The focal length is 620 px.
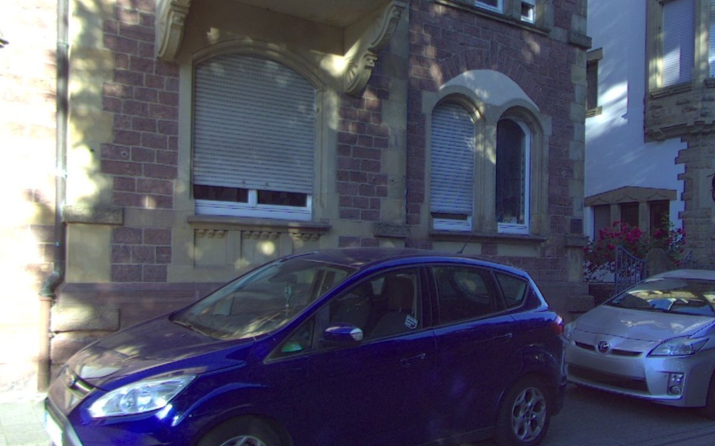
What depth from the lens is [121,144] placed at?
6.65m

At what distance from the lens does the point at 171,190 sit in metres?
6.93

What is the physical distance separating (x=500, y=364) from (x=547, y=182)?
21.7ft

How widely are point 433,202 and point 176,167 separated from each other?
423cm

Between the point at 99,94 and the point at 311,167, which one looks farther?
the point at 311,167

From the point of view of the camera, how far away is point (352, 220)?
27.0 ft

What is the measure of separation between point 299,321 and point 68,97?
13.2 ft

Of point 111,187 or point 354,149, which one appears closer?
point 111,187

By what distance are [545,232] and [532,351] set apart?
5938mm

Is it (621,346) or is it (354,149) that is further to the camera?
(354,149)

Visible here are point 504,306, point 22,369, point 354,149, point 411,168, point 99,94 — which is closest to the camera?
point 504,306

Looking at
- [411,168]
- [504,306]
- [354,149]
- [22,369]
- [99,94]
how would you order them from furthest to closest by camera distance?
[411,168] → [354,149] → [99,94] → [22,369] → [504,306]

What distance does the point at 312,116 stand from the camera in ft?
26.7

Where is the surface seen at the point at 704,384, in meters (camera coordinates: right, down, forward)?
(3.49, 1.57, 6.29)

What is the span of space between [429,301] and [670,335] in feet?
10.8

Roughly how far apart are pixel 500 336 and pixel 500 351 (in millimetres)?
112

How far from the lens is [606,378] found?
21.7ft

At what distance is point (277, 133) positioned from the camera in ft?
26.1

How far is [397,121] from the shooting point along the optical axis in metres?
8.72

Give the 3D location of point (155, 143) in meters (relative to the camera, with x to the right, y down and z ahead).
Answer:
(-2.26, -0.85, 6.84)

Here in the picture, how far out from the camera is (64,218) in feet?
20.4

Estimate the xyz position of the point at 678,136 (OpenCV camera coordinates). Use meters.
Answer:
(7.56, -1.94, 15.07)

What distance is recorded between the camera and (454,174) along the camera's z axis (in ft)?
32.5
